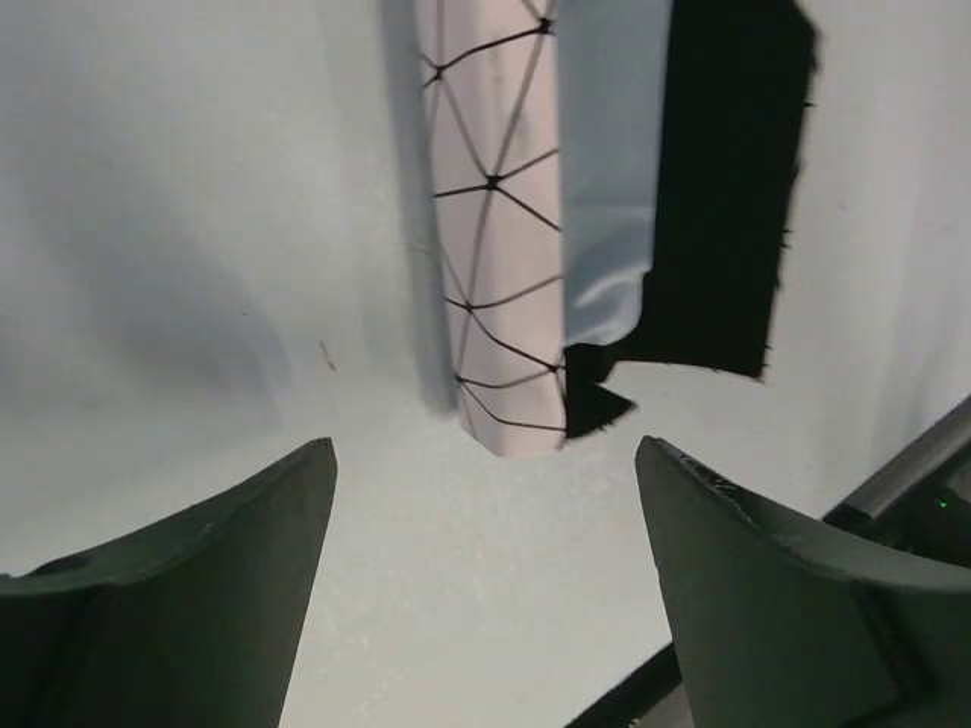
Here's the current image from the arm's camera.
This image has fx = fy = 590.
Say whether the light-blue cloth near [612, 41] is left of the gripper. No.
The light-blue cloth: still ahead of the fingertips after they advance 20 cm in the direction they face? No.
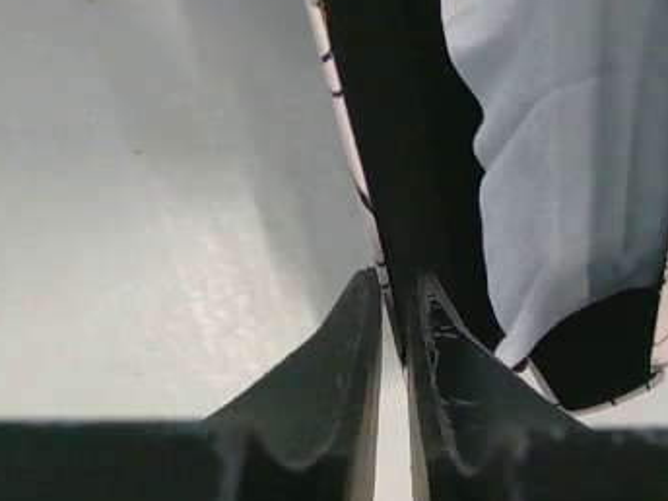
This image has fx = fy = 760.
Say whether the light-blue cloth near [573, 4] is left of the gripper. No.
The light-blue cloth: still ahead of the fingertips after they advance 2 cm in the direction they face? Yes.
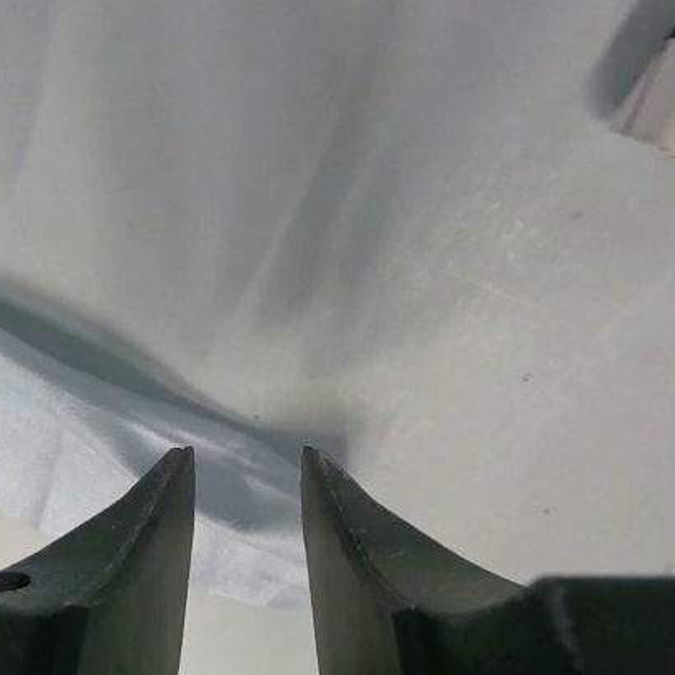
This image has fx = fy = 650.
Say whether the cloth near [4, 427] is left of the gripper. Yes.
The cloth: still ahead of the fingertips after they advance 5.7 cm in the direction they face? No.
